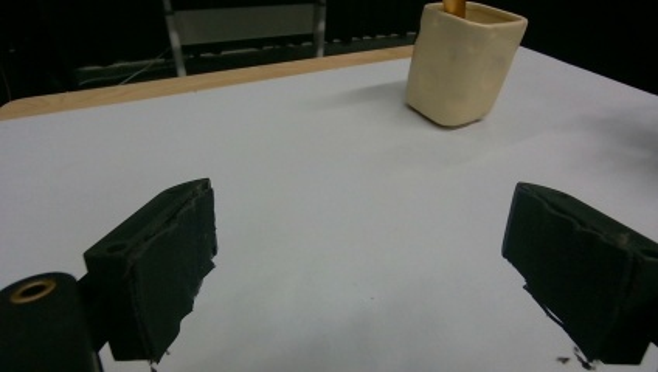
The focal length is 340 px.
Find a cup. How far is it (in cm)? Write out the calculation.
Pixel: (464, 62)
Opposite edges: (412, 51), (505, 77)
Size in pixels = √((505 − 412)² + (77 − 51)²) = 97 px
Physical size ≈ 10.1 cm
Depth = focal length × physical size / size in pixels = 340 × 10.1 / 97 = 35.4 cm
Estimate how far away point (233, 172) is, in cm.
29.0
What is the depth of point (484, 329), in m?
0.197
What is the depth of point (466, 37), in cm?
31.1
